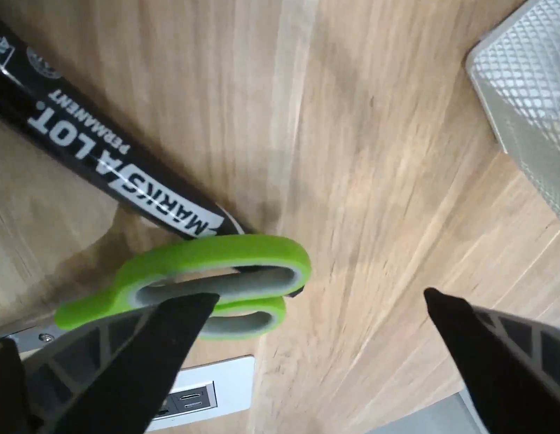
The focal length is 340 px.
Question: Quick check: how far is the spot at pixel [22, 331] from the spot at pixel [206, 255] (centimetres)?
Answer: 10.4

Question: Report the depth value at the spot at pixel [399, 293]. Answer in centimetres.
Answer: 24.1

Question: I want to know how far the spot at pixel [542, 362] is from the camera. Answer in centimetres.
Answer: 6.1

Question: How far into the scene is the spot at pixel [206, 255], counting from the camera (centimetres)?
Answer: 11.3

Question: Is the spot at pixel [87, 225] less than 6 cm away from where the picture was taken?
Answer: No

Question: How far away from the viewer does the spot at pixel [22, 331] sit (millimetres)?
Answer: 144

